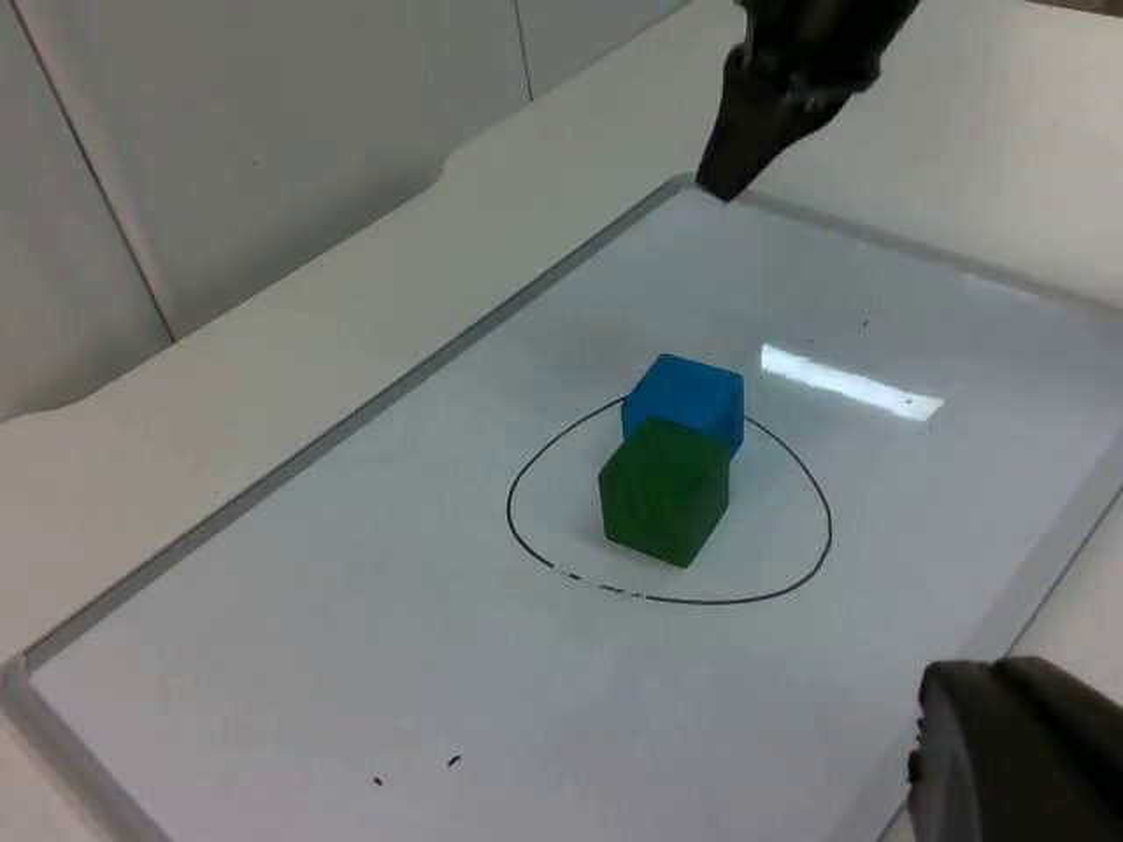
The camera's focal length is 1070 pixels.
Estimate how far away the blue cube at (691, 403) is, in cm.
58.2
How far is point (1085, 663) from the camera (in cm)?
48.0
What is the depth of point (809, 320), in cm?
68.4
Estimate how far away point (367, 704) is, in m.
0.51
